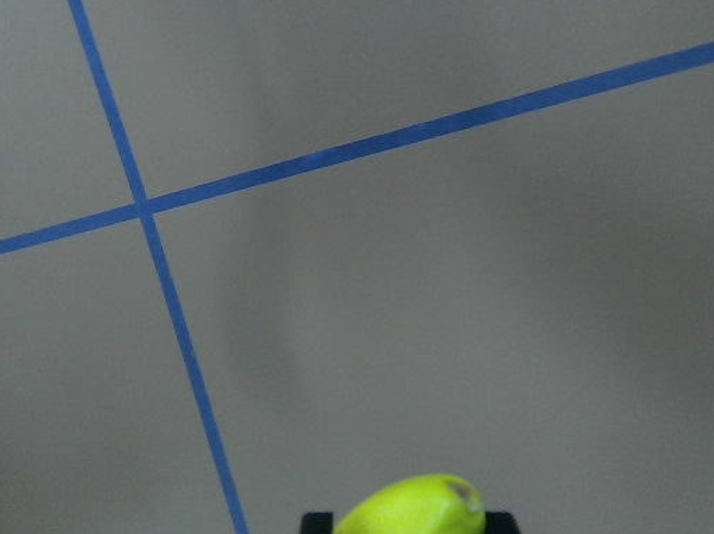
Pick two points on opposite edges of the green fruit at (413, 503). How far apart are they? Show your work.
Real size ≈ 2.8 cm
Endpoints: (359, 503), (481, 503)
Size in pixels = 481 - 359 = 122 px
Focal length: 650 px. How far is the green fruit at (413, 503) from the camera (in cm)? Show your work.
Distance from the camera = focal length × real size / size in pixels = 650 × 2.8 / 122 = 14.9 cm
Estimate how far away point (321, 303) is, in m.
0.401
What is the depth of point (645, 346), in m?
0.352
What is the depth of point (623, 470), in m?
0.366
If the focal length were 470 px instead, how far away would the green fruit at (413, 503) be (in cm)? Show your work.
Distance from the camera = focal length × real size / size in pixels = 470 × 2.8 / 122 = 10.8 cm
